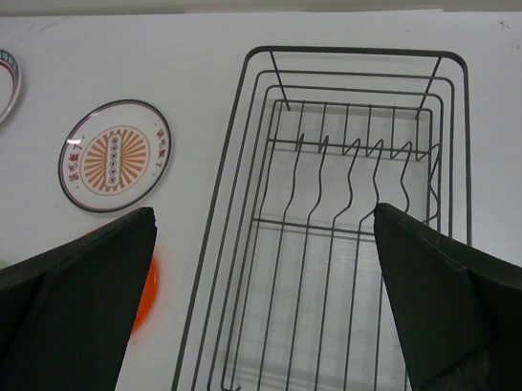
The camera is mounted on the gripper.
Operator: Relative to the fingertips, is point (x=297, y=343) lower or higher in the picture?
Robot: lower
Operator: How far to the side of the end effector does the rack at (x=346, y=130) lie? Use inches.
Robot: 4 inches to the right
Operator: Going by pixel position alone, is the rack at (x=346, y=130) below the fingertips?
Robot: no
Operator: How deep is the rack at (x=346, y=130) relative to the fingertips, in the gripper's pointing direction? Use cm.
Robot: 28 centimetres
